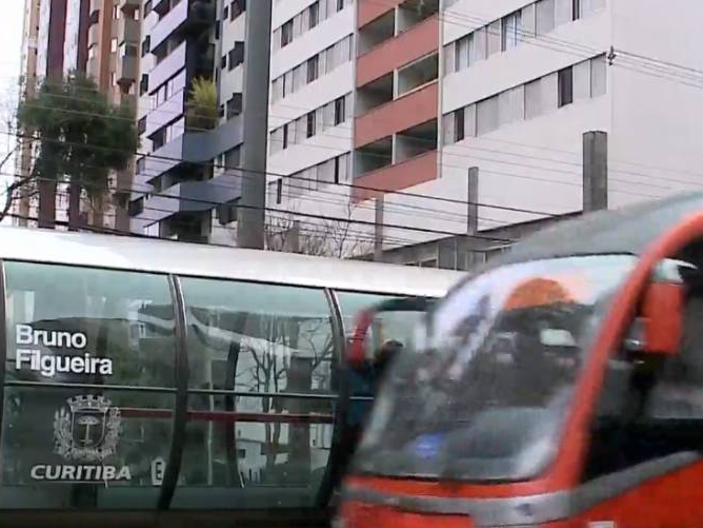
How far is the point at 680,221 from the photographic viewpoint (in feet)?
19.8

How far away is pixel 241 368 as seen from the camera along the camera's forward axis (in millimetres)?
10208

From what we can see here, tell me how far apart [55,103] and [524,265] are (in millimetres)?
37398

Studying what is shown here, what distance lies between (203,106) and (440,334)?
2006 inches

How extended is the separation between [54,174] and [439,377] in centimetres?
3707

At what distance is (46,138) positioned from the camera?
38757mm

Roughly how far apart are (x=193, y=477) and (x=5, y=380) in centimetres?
193

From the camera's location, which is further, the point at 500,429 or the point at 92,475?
the point at 92,475

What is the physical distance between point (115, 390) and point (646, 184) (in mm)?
23156

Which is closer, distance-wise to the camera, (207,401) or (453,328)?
(453,328)

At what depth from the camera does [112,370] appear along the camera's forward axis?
9526 millimetres

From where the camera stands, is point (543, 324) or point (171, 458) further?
point (171, 458)

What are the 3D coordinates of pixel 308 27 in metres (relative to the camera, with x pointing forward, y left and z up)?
(49.65, 1.89, 10.46)

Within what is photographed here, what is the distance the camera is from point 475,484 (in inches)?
221

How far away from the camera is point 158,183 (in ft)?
208

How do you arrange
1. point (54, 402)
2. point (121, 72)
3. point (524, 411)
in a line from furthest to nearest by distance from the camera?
point (121, 72) → point (54, 402) → point (524, 411)

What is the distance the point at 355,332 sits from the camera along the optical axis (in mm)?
10493

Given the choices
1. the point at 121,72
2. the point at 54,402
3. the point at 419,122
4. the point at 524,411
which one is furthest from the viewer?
the point at 121,72

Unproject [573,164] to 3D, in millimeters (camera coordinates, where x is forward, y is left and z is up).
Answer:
(30912, -6137, 2741)

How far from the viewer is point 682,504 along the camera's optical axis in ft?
18.6

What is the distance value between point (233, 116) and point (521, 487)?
50517mm

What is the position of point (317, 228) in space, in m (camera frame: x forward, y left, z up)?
(41.71, 1.27, 1.33)

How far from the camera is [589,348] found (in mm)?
5708
